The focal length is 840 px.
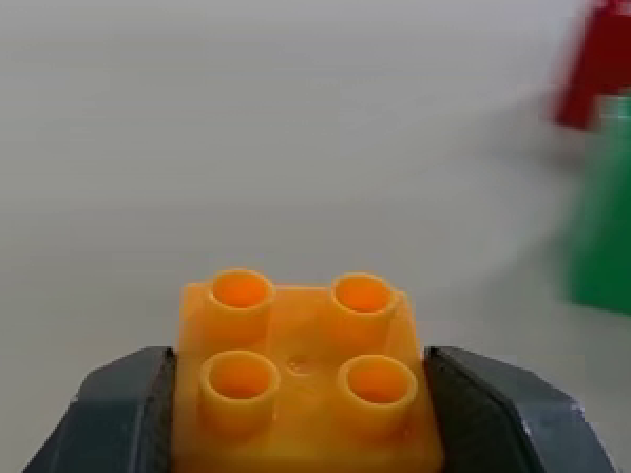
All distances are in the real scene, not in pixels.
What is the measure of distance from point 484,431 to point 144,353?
40 millimetres

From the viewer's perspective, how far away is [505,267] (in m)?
0.196

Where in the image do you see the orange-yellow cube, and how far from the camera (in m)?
(298,469), 0.091 m

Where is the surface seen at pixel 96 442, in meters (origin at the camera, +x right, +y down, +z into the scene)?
(-0.019, 0.018, 0.071)

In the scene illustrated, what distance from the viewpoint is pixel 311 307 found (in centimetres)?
10.9

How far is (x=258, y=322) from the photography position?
0.338ft

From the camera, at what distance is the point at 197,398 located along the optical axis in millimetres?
95

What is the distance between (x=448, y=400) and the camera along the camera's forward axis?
9.3cm

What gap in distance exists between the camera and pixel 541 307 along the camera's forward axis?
185 millimetres

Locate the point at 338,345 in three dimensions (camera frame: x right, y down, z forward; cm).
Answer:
(0.3, 1.4, 10.4)

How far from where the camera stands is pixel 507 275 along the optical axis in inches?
7.61

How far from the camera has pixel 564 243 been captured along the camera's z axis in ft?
0.676
